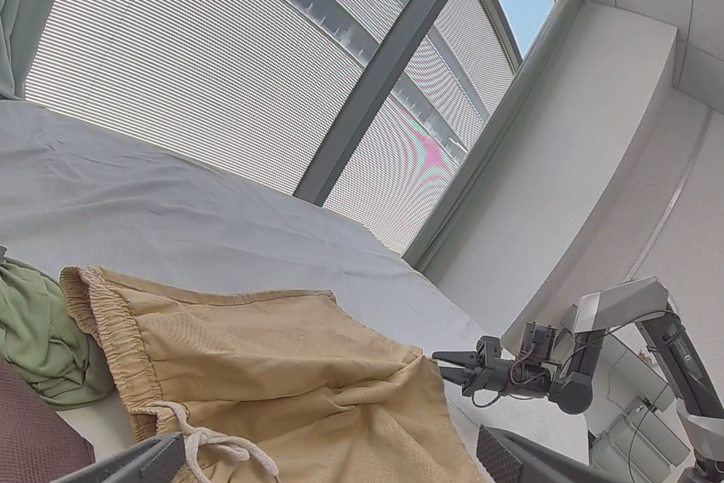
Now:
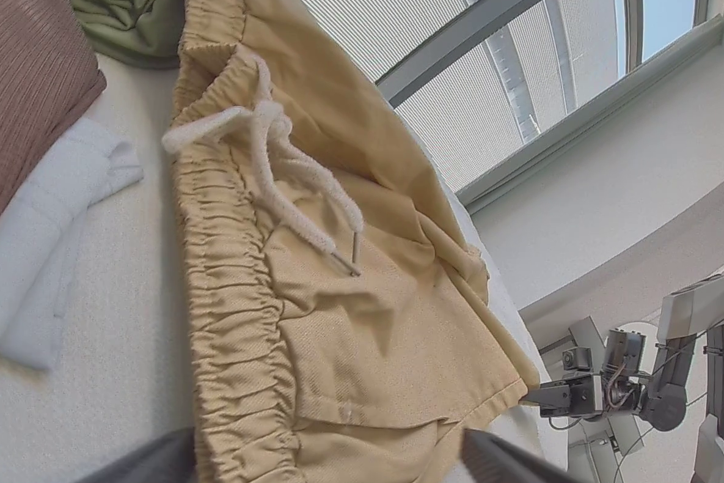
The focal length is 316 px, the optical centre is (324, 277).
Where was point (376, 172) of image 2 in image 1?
[285, 395]
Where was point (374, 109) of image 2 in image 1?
[261, 374]
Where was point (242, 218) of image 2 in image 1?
out of view
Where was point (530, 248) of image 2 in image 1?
[494, 265]
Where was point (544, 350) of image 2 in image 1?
hidden
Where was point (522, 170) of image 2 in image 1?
[458, 200]
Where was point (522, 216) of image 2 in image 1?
[476, 239]
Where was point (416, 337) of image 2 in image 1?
out of view
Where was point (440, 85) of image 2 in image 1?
[355, 163]
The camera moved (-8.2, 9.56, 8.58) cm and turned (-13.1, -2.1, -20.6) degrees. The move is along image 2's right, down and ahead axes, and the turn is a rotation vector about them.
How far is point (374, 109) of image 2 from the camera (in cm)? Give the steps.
Same point in image 1: (261, 374)
Lens distortion: too large to triangulate
Estimated depth ≈ 16.8 cm
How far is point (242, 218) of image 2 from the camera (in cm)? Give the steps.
Same point in image 1: out of view, so can't triangulate
Estimated depth ≈ 11.7 cm
